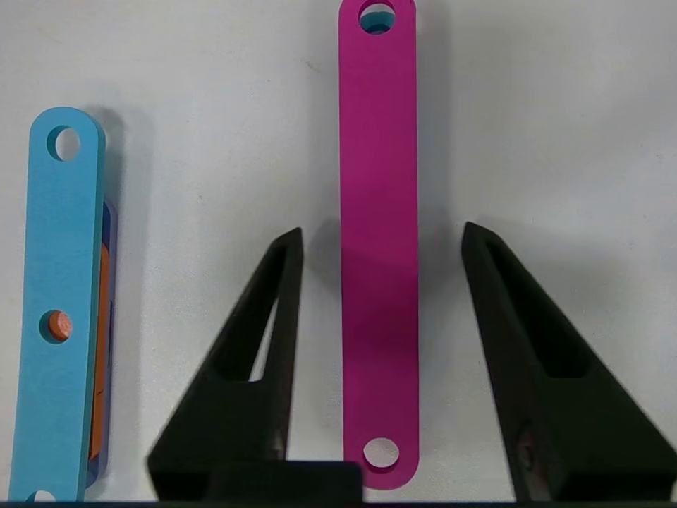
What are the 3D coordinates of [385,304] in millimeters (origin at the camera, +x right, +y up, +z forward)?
(13, -14, 129)

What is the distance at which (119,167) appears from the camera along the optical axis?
0.136 metres

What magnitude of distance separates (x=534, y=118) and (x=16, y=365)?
0.168m

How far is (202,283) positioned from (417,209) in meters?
0.065

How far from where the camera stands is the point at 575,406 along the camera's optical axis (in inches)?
3.23

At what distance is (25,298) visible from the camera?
0.414 feet

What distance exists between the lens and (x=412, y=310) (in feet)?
0.420

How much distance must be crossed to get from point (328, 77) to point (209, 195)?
48mm

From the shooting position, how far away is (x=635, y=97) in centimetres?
12.2

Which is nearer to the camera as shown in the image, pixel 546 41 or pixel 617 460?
pixel 617 460

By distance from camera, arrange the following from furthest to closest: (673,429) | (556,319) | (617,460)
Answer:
1. (673,429)
2. (556,319)
3. (617,460)

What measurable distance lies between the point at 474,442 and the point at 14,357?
0.139m

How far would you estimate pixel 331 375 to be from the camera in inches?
5.10

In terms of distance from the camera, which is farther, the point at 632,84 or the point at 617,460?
the point at 632,84

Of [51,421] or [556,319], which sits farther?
[51,421]

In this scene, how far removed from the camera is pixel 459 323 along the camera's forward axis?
0.413 ft

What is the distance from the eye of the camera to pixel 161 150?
135 mm

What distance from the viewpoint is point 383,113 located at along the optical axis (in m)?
0.122

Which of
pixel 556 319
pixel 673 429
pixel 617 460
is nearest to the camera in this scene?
pixel 617 460

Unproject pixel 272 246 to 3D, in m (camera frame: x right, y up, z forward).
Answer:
(-0.018, 0.002, 0.128)

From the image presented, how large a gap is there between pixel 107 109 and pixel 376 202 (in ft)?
0.276

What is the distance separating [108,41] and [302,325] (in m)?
0.101

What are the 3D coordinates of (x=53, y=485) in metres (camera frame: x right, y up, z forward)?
(-0.078, -0.063, 0.125)
